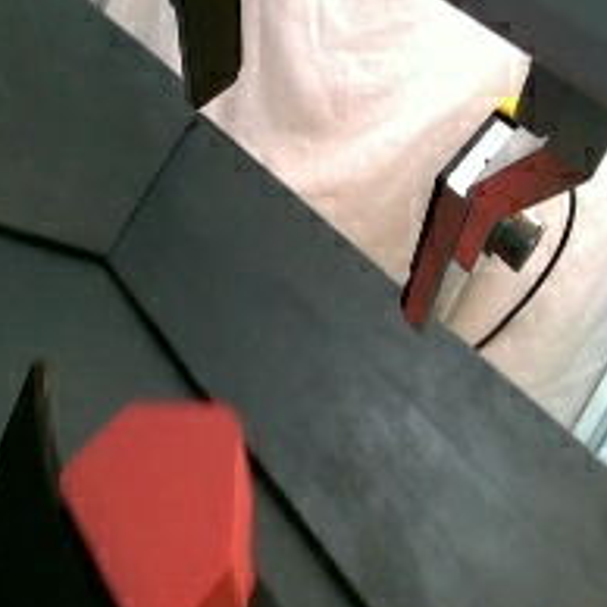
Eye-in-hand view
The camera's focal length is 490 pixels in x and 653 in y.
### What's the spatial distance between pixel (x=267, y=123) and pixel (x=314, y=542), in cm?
47 cm

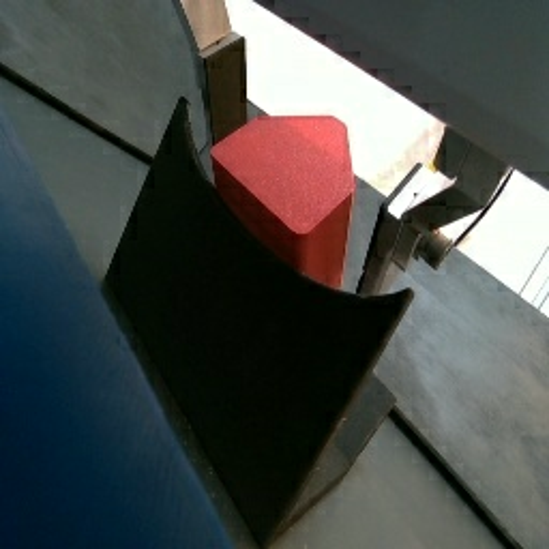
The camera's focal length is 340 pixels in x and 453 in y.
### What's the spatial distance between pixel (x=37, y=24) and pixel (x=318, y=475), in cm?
40 cm

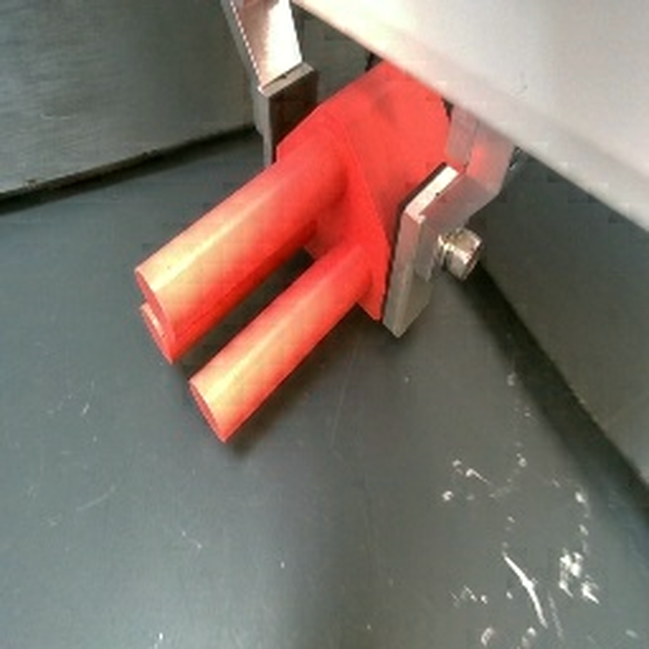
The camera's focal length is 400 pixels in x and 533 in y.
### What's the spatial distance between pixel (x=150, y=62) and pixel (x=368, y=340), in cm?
13 cm

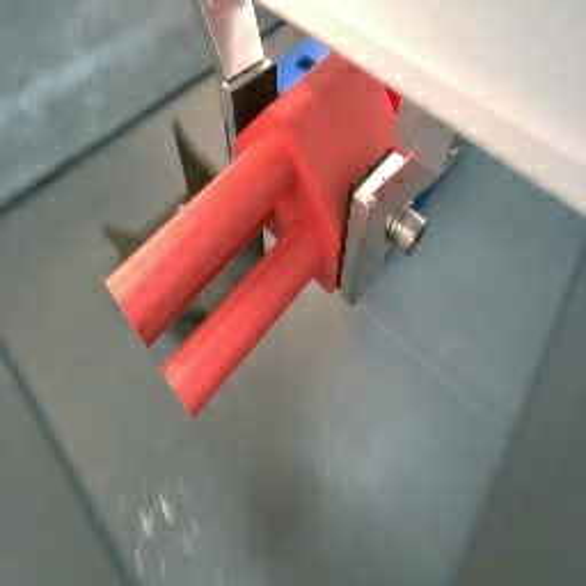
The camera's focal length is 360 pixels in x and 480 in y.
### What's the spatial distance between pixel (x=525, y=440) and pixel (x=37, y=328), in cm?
43 cm

